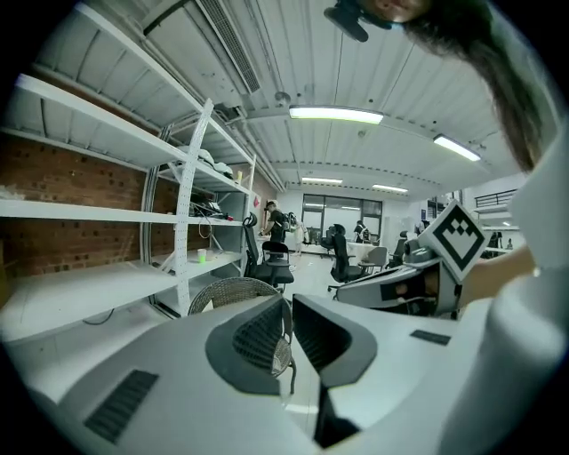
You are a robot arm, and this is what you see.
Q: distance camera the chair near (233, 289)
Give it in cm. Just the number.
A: 75.2
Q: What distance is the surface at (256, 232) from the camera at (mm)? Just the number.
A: 2068
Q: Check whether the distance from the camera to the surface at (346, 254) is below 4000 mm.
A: yes
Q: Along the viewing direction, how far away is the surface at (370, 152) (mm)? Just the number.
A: 2513
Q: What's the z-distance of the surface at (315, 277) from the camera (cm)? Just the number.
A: 276.5
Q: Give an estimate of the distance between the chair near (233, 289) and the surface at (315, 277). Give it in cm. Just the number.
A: 233.5
